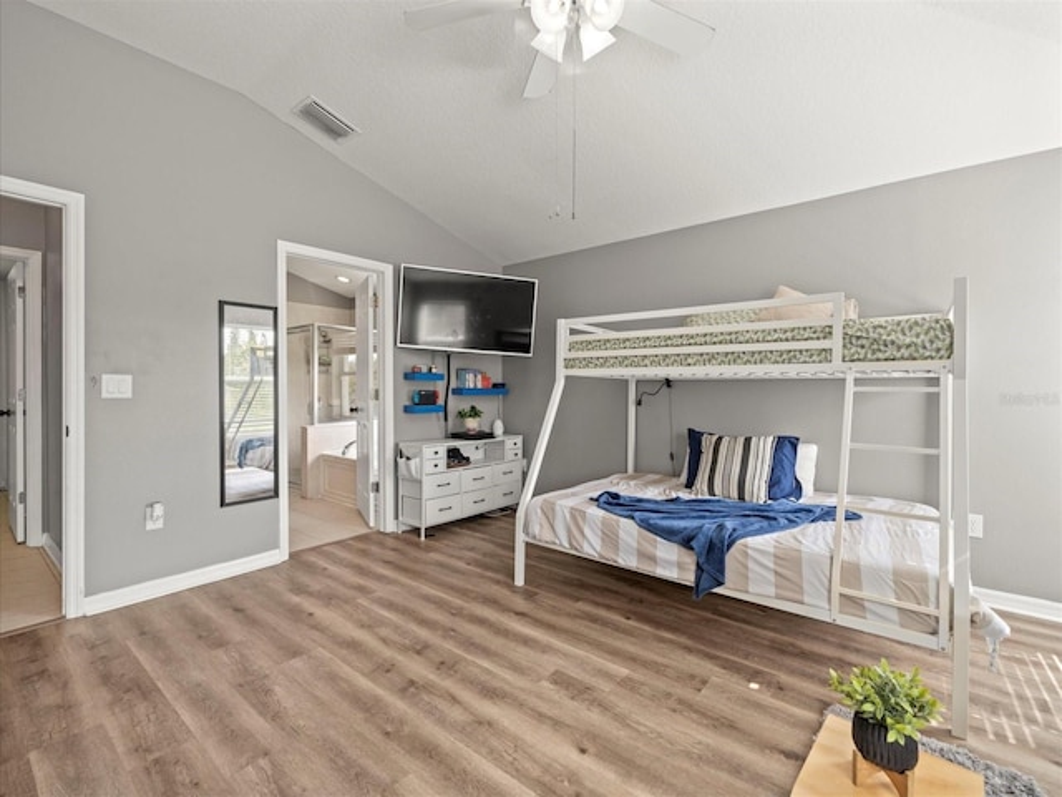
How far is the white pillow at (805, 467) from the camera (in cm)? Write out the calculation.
Edge pixels: (808, 442), (803, 499)
True size ~ 37.6 cm
Size in the image = sqrt((808 - 803)**2 + (499 - 442)**2) = 57 px
Focal length ~ 510 px
Distance from the camera = focal length * true size / size in the image = 510 * 37.6 / 57 = 336.4 cm
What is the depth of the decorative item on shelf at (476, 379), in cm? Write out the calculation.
Edge pixels: (455, 378), (491, 378)
True size ~ 34.8 cm
Size in the image = 491 - 455 = 36 px
Distance from the camera = focal length * true size / size in the image = 510 * 34.8 / 36 = 493.0 cm
